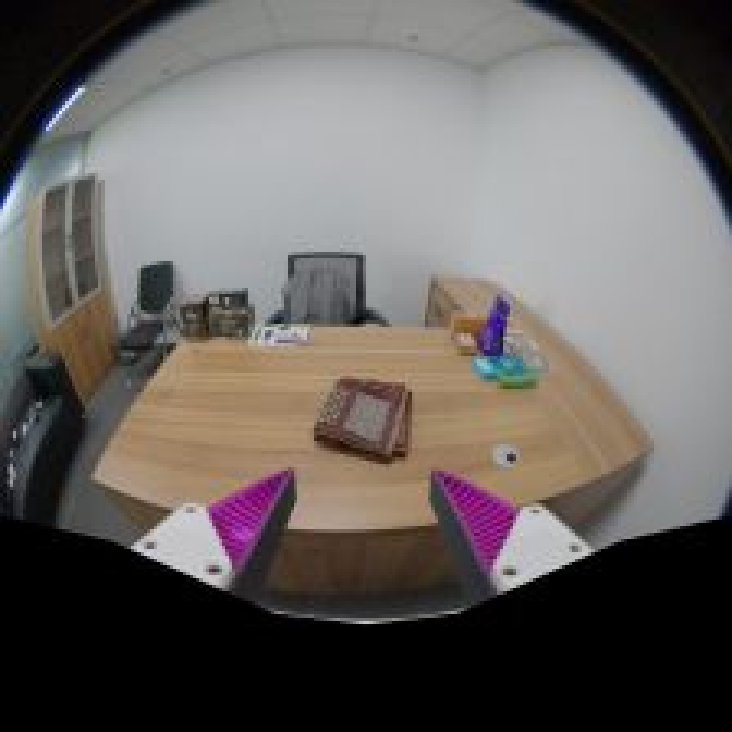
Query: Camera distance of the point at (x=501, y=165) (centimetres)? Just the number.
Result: 138
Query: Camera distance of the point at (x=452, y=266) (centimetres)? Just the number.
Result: 200
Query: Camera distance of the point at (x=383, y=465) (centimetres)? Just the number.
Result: 52
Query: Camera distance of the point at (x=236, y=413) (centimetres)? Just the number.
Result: 61
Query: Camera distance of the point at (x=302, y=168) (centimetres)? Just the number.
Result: 152
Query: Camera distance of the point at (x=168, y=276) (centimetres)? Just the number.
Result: 167
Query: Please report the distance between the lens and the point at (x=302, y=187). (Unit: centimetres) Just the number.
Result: 160
